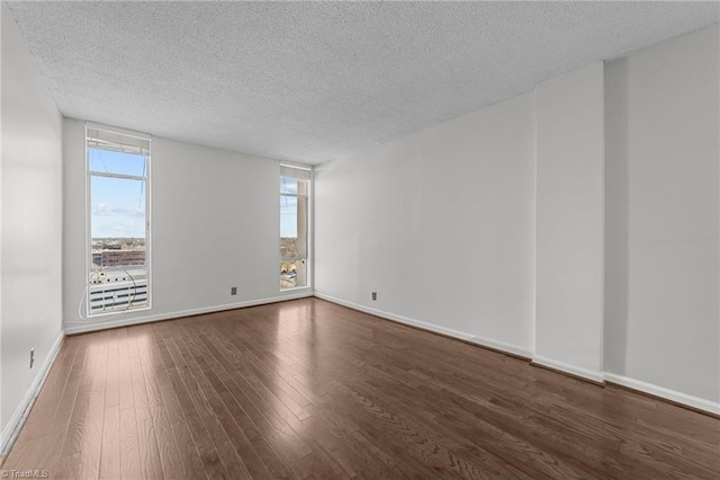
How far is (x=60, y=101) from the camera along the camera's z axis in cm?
323

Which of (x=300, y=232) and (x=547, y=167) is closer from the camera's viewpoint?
(x=547, y=167)

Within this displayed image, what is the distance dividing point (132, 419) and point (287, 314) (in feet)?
9.10

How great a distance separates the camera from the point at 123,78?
2.74m

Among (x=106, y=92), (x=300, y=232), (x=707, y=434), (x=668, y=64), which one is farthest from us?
(x=300, y=232)

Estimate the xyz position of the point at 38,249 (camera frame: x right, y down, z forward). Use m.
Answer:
(-2.80, 0.08, 2.54)

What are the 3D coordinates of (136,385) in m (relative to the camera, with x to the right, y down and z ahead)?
(-1.87, 1.22, 2.44)

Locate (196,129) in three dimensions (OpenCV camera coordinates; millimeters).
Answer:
(-2285, -1547, 4062)

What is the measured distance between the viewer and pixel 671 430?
1.90 meters

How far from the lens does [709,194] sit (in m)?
2.10

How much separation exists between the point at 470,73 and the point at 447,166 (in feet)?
4.02

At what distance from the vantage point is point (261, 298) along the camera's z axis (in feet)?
17.9

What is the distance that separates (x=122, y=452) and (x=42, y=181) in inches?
99.2

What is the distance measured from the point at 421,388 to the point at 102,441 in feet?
7.15

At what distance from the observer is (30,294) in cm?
231

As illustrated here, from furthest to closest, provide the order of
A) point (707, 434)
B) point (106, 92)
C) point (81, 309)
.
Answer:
point (81, 309) → point (106, 92) → point (707, 434)

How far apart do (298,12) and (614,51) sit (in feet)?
8.38

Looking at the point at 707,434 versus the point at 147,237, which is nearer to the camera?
the point at 707,434

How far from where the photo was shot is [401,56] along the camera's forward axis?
2457mm

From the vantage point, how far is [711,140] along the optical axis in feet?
6.88

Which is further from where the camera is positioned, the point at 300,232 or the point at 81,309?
the point at 300,232

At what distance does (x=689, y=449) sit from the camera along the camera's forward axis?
68.6 inches

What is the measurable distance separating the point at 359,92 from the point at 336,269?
10.9 feet
